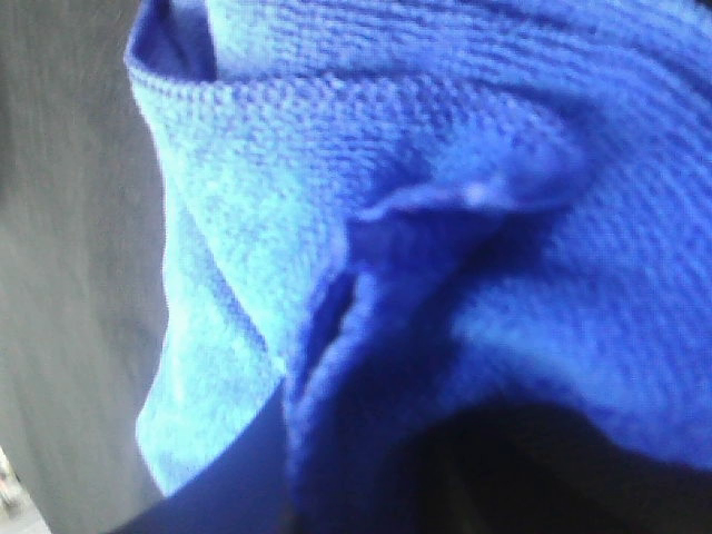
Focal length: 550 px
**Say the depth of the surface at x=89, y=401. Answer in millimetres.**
~280 mm

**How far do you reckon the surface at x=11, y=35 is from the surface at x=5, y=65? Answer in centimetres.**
~1.8 cm

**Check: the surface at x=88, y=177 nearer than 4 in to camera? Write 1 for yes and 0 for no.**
0

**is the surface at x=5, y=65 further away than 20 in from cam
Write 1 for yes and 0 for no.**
0

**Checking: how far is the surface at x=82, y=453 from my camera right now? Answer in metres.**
~0.307 m

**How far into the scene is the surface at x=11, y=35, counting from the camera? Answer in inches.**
~9.3 in

